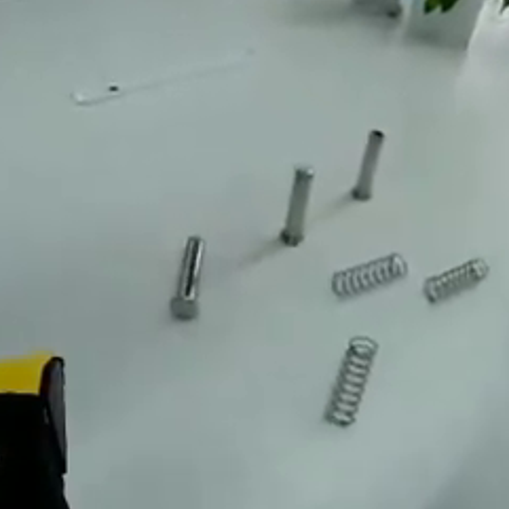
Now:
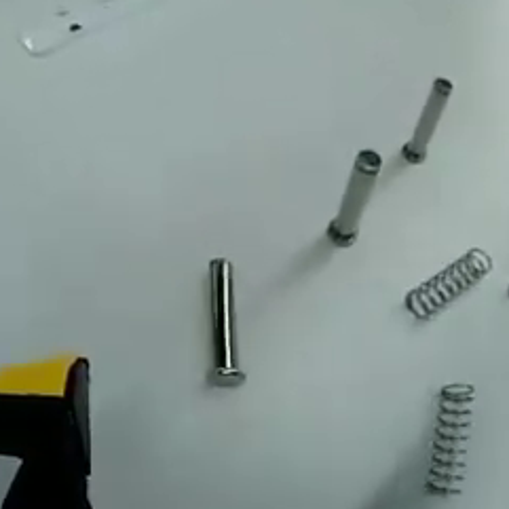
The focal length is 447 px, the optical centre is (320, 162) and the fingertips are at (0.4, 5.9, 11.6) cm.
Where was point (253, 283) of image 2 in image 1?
[218, 259]
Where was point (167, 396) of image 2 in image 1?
[136, 335]
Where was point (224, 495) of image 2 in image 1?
[166, 396]
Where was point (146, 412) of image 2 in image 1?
[117, 349]
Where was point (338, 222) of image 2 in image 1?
[288, 229]
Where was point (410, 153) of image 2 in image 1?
[358, 194]
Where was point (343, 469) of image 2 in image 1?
[262, 392]
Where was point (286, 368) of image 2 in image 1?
[231, 317]
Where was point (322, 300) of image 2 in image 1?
[267, 278]
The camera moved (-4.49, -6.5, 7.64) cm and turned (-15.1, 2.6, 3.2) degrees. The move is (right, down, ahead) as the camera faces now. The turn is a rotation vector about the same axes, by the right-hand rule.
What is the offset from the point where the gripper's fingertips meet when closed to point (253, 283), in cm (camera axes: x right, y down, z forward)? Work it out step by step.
In image 1: (218, 259)
Lens distortion: small
Without the rotation = (218, 259) rotated by (15.1, -2.6, -3.2) degrees = (201, 146)
Disparity in y = 146 − 283 = -137 px
Pixels from centre = 146 − 162 = -16 px
Depth = (focal length × move down − pixels from centre × move ahead) ÷ disparity = (447 × (-6.5) − (-16) × 7.64) ÷ (-137) = (-2905.5 − (-122.24)) ÷ (-137) = -2783.26 ÷ (-137) = 20.3 cm
Right of the camera ≈ -3.2 cm
Down from the camera ≈ 5.7 cm
Offset = (right, down, depth) − fingertips = (-3.2, 5.7, 20.3) − (0.4, 5.9, 11.6) = (-3.6, -0.2, 8.7) cm
Would the fingertips close on that exact spot? no
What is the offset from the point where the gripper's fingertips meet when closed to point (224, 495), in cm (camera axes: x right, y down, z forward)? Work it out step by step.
In image 1: (166, 396)
Lens distortion: too large to triangulate
Depth ≈ 13.8 cm
Right of the camera ≈ -3.8 cm
Down from the camera ≈ 13.2 cm
Offset = (right, down, depth) − fingertips = (-3.8, 13.2, 13.8) − (0.4, 5.9, 11.6) = (-4.2, 7.3, 2.2) cm
Would the fingertips close on that exact spot? no
